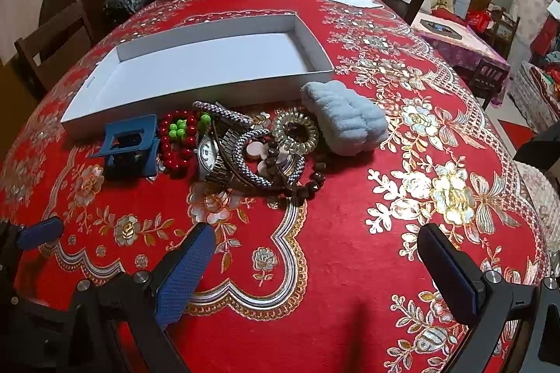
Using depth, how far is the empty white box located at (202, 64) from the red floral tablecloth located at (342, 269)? 12.0 inches.
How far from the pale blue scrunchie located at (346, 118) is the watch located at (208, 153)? 4.3 inches.
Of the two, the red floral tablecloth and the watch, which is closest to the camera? The red floral tablecloth.
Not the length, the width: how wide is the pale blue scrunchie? 2.0 inches.
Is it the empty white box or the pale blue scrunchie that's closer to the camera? The pale blue scrunchie.
